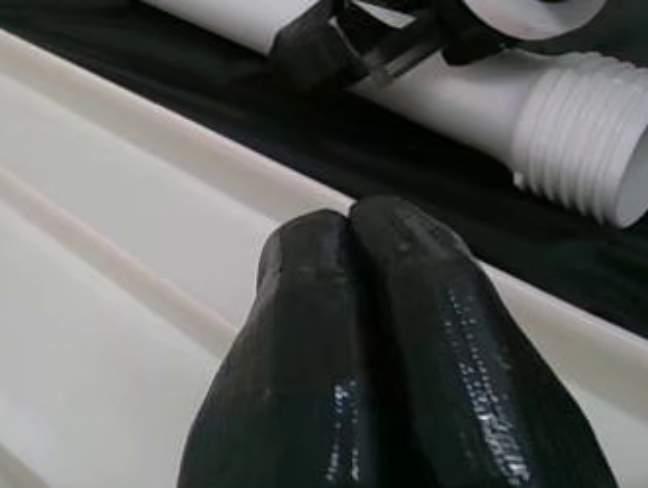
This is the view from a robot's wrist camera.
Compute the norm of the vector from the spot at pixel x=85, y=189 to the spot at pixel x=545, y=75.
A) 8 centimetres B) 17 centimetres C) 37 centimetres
B)
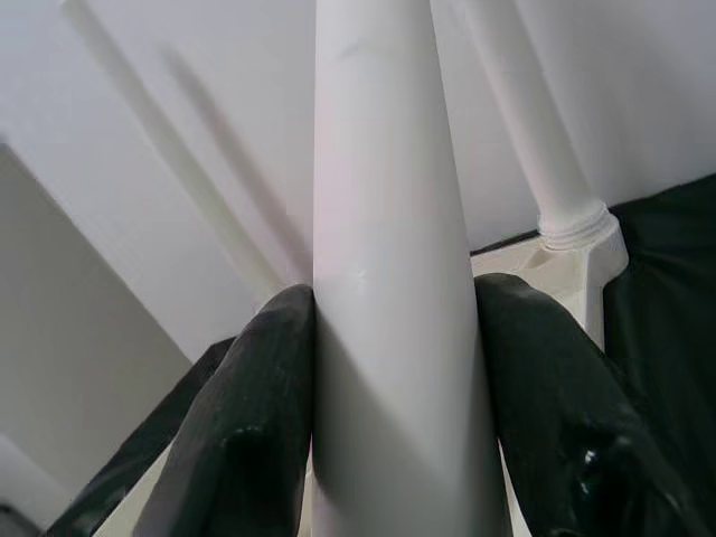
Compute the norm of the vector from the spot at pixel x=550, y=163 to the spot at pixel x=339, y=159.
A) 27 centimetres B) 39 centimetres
A)
